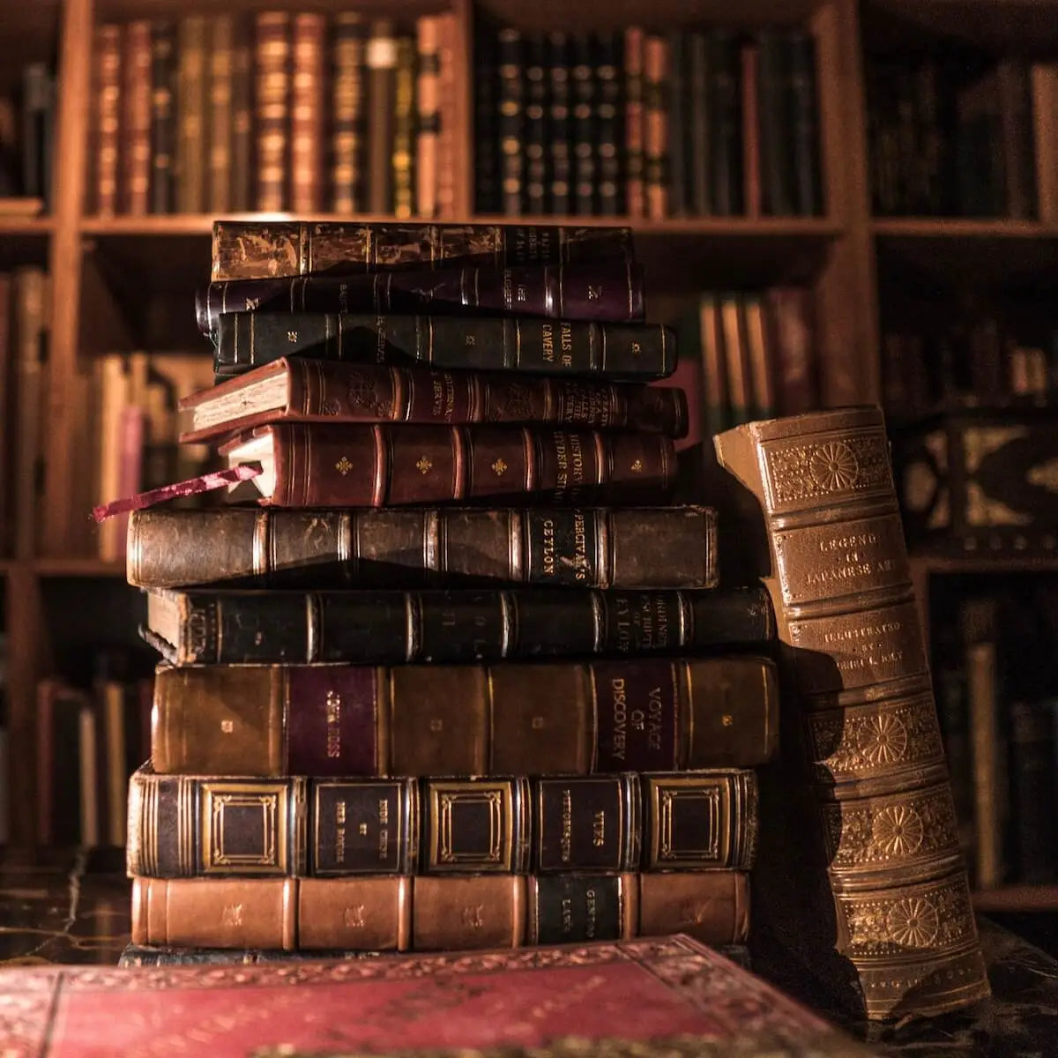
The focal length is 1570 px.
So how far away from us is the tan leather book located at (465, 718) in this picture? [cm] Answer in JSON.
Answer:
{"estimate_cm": 56.1}
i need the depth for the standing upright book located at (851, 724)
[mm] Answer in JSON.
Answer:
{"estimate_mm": 577}
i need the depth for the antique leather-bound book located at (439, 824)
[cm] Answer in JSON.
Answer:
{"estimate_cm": 56.0}
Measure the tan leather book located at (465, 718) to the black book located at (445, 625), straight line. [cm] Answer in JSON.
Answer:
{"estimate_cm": 3.4}
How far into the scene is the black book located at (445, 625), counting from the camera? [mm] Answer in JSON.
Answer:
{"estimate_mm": 565}
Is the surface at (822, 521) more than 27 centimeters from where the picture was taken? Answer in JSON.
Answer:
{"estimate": true}
